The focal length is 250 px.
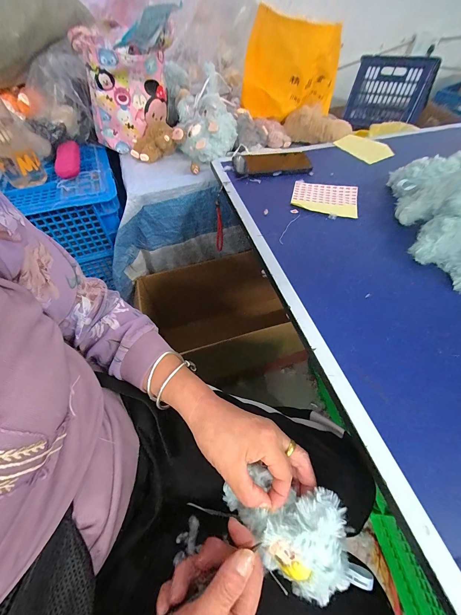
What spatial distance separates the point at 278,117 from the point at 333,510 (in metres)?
0.803

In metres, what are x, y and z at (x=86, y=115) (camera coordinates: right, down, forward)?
(-0.355, -0.474, 0.619)

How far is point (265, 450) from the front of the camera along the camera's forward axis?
9.83 inches

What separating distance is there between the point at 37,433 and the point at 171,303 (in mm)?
728

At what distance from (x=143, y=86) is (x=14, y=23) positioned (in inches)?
10.84

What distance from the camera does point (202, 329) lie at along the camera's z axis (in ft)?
3.063

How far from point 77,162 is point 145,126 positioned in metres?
0.187

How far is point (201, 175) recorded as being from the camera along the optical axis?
58.0 centimetres

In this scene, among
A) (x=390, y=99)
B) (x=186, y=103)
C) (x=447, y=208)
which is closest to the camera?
(x=447, y=208)

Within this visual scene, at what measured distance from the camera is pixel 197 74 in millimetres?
741

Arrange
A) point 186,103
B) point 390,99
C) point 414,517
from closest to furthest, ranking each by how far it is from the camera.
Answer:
1. point 414,517
2. point 186,103
3. point 390,99

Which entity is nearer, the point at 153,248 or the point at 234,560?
the point at 234,560

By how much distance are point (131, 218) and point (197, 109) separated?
0.338m

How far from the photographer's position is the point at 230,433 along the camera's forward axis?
0.258m

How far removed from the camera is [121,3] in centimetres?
67.9

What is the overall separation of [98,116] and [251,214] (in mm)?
471

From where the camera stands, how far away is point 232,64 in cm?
86.8

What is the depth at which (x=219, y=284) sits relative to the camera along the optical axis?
85.3cm

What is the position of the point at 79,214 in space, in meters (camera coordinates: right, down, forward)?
(-0.333, -0.204, 0.552)

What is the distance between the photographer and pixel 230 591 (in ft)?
0.664

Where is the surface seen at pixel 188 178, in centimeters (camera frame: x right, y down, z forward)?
(-9.8, -29.7, 57.9)

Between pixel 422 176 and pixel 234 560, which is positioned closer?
pixel 234 560
